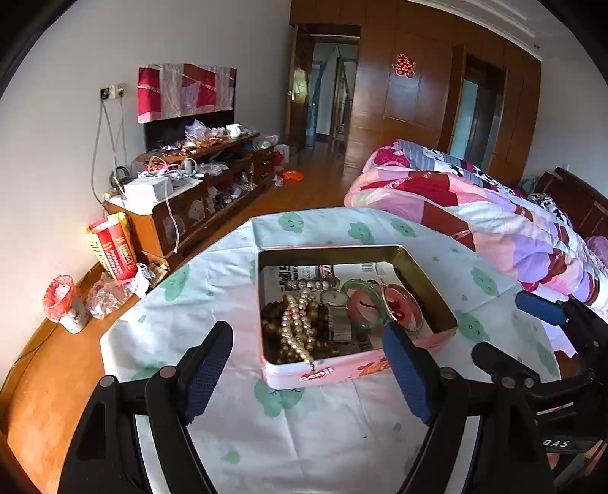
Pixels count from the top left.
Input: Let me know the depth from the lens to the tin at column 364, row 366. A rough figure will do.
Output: approx. 7 in
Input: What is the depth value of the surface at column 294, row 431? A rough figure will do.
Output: approx. 6 in
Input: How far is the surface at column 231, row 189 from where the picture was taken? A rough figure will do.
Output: approx. 62 in
